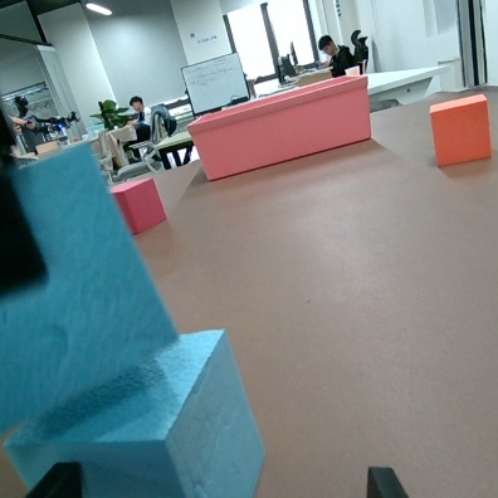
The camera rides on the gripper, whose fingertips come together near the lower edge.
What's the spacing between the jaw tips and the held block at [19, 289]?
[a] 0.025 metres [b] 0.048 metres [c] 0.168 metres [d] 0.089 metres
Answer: d
